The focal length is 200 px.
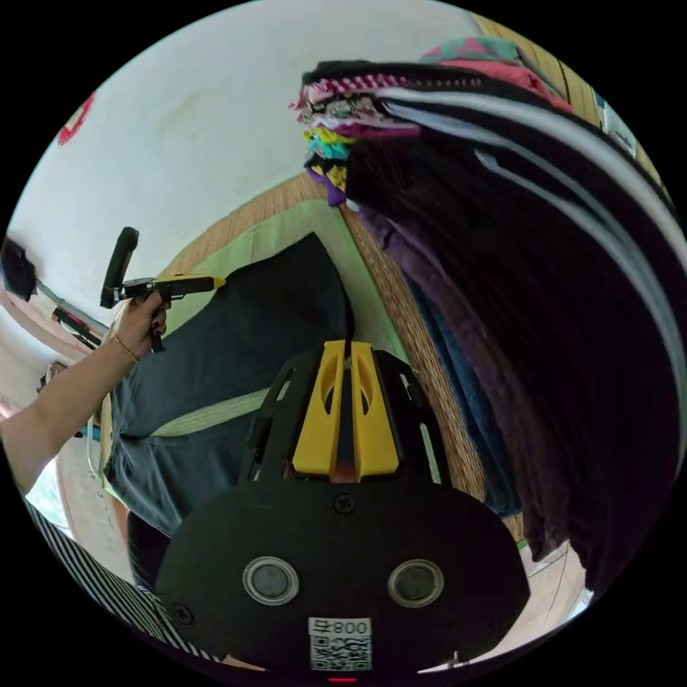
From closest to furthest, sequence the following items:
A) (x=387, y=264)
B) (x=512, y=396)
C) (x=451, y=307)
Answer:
(x=512, y=396)
(x=451, y=307)
(x=387, y=264)

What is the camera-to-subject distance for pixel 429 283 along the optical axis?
0.216 metres

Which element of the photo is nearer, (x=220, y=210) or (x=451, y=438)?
(x=451, y=438)

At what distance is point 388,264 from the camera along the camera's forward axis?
350 mm

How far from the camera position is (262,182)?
682 millimetres

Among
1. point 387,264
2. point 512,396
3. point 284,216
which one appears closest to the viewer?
point 512,396

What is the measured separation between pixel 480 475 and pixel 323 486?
24.6cm

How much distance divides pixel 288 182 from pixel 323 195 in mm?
333

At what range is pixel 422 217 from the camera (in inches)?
6.67

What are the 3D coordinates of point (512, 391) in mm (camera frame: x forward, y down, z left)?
(143, 38, -149)

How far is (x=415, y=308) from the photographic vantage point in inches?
11.88

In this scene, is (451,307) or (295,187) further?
(295,187)

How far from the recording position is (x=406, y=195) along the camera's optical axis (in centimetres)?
17.3

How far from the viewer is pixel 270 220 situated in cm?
57.4

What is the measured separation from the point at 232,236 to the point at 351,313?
2.159 ft

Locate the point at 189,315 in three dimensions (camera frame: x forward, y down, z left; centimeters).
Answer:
(54.0, -11.1, 51.7)

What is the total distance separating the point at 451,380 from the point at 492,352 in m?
0.084

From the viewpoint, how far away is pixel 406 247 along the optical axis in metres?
0.235

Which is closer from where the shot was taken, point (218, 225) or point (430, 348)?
point (430, 348)

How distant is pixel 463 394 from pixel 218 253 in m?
0.846

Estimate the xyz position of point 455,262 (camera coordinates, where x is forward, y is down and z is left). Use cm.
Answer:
(16.4, -8.2, -10.3)

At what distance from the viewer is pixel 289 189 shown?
25.48 inches

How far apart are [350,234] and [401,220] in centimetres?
23.9
